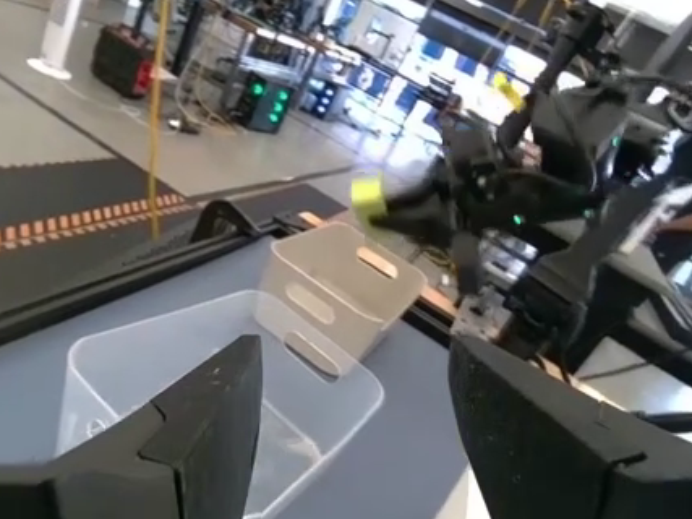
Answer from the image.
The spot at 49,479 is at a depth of 3.4 centimetres.
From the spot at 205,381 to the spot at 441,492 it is 42.7 centimetres.
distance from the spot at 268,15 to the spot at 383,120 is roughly 136.4 centimetres
